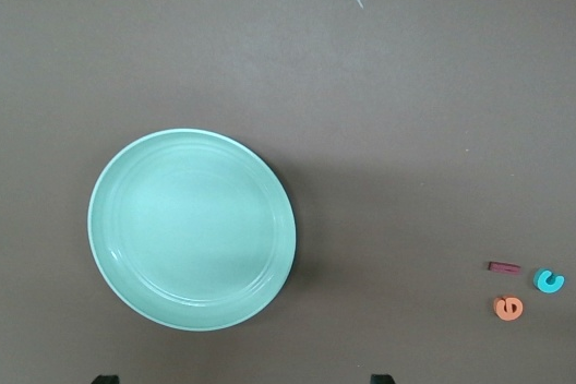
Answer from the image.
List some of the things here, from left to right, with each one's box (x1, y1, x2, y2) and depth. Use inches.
turquoise plate: [88, 129, 296, 331], 16.3 in
colorful foam letter: [489, 261, 520, 275], 16.0 in
colorful foam letter: [493, 296, 524, 321], 16.4 in
colorful foam letter: [533, 268, 565, 293], 16.2 in

